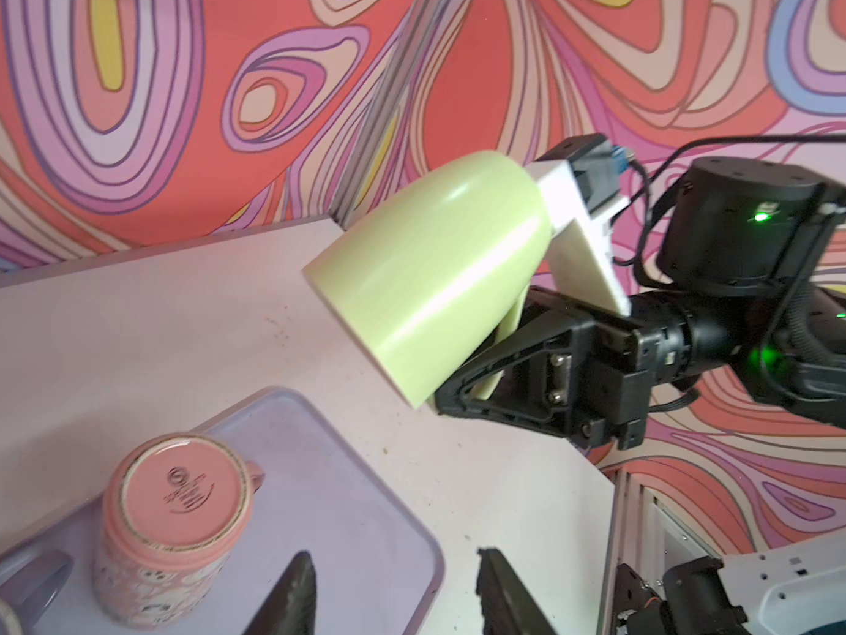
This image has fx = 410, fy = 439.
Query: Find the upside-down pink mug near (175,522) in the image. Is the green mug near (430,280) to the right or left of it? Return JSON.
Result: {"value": "right"}
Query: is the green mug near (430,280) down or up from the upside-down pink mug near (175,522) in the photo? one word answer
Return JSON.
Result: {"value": "up"}
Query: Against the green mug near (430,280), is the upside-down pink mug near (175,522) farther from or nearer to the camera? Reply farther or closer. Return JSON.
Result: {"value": "farther"}
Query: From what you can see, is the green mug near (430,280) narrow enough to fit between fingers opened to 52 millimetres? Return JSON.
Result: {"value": false}
